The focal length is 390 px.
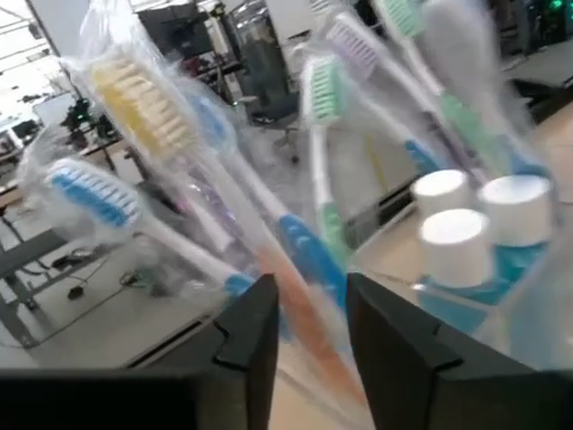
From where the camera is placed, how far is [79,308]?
95.75 inches

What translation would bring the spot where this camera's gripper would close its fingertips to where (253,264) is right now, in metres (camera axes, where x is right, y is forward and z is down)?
(-0.018, 0.023, -0.003)

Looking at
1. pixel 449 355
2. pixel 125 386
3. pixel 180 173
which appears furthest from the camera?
pixel 180 173

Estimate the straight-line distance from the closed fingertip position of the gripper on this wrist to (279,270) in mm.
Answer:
24

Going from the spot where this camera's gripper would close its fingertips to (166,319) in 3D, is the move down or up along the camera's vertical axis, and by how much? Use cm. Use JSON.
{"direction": "down", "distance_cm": 51.8}

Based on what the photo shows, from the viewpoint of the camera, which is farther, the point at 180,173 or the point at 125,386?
the point at 180,173

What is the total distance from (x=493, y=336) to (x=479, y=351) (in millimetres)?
75

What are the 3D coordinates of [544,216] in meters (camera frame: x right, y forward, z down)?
(0.096, 0.146, 0.001)

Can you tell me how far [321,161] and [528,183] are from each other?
0.266 ft

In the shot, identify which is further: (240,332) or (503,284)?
(503,284)

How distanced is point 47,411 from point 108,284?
9.424 feet

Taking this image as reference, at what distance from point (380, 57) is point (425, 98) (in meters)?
0.032

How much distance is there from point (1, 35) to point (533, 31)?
492.5cm

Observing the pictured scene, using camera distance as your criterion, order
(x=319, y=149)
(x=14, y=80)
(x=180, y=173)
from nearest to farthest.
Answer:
(x=180, y=173) < (x=319, y=149) < (x=14, y=80)

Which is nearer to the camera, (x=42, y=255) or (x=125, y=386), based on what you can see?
(x=125, y=386)

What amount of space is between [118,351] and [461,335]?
6.846 feet

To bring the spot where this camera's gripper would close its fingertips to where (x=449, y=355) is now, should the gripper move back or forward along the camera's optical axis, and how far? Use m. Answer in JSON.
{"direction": "back", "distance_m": 0.047}

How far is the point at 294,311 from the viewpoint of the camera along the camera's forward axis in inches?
5.11

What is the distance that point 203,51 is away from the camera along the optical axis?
2.707 m

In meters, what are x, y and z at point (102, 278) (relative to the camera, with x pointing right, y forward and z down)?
(-1.323, 2.714, 0.457)

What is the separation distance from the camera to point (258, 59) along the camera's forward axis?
3.365 m

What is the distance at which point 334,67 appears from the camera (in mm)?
183

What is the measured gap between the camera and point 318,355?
0.131 meters

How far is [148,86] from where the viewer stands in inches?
4.74

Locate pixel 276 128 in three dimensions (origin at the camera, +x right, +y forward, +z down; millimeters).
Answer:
(-92, 3423, -764)

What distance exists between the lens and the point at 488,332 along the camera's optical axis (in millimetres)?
128

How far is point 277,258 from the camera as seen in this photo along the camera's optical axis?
0.439 feet
